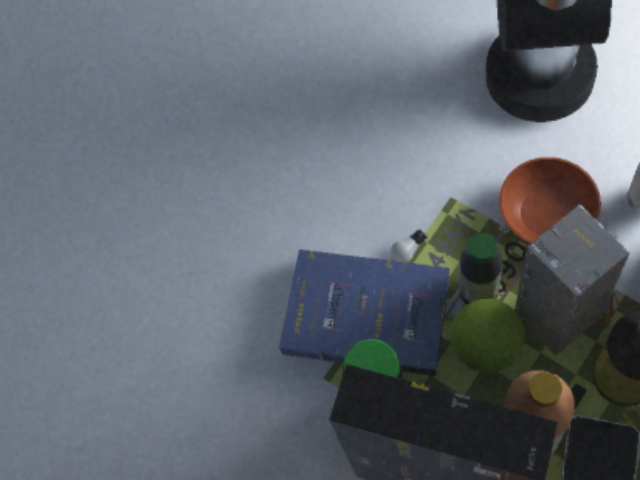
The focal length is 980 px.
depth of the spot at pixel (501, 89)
48.1 inches
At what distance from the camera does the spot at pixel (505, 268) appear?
45.8 inches
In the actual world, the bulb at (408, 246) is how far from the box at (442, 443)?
15.1 inches
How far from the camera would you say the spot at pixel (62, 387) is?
46.1 inches
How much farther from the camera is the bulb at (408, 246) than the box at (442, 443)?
13.7 inches
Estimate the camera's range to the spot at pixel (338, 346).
44.1 inches
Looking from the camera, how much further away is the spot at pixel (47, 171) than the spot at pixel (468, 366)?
8.2 inches
